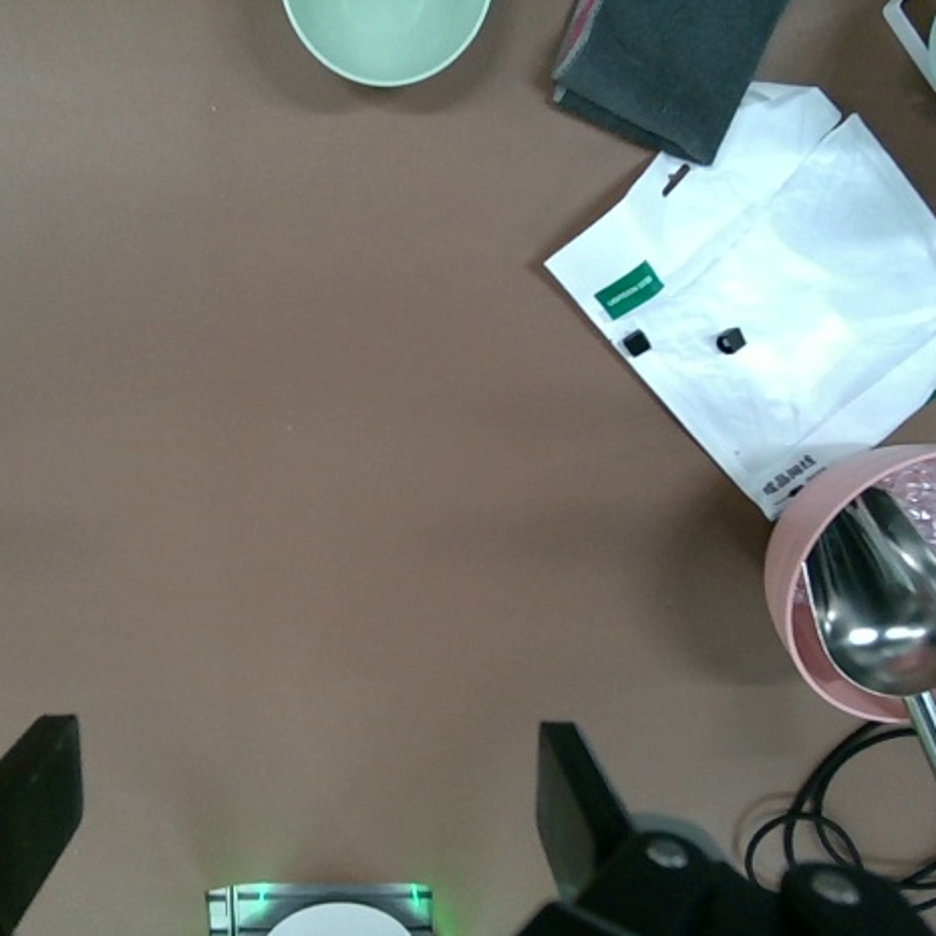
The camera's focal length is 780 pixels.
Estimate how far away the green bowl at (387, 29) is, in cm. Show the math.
Real size: about 10.5 cm
Opposite edges: (294, 28), (480, 28)
Size in pixels = 480 - 294 = 186 px
Depth = focal length * real size / size in pixels = 780 * 10.5 / 186 = 44.0 cm
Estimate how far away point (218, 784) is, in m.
0.64
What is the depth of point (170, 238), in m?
0.51
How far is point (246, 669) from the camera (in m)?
0.61
